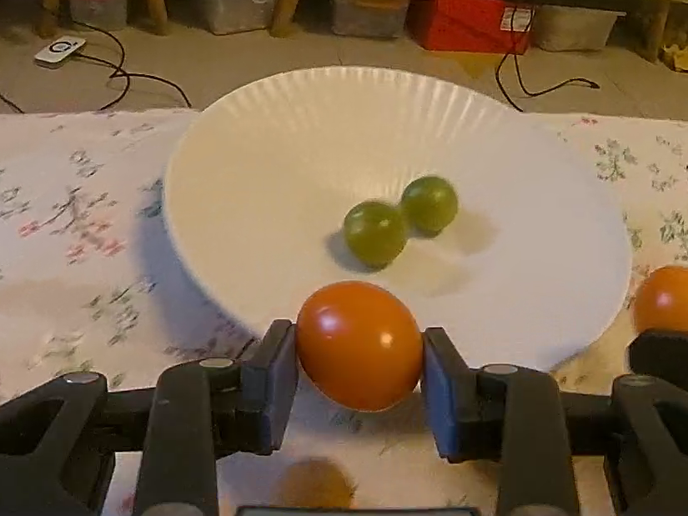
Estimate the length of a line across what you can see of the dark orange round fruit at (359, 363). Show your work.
True size ≈ 3.2 cm
Opposite edges: (359, 282), (359, 410)
Size in the image = 410 - 282 = 128 px
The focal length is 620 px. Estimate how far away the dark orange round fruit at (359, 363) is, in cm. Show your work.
Distance from the camera = focal length × true size / size in the image = 620 × 3.2 / 128 = 15.5 cm
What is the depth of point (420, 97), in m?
0.354
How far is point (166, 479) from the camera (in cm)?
6.8
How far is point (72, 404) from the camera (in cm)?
8.6
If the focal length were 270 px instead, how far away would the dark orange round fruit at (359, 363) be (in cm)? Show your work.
Distance from the camera = focal length × true size / size in the image = 270 × 3.2 / 128 = 6.8 cm
